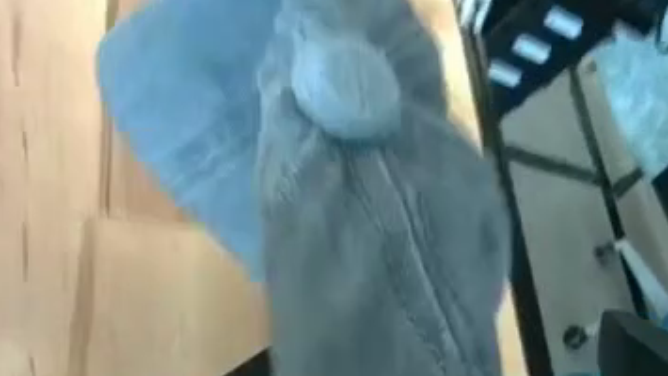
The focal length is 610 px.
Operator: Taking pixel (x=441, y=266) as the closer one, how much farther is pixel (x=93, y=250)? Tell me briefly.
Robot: 156 millimeters farther.
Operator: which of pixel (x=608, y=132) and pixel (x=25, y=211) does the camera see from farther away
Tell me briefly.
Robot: Pixel (x=608, y=132), I'd say.
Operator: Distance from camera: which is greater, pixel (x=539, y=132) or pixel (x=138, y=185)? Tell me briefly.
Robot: That would be pixel (x=539, y=132).
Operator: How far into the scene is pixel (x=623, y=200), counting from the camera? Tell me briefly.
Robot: Around 2132 millimeters.
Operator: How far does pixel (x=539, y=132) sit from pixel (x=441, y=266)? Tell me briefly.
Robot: Straight line: 2078 millimeters.
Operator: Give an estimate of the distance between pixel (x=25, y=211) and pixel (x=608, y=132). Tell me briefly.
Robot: About 2355 millimeters.
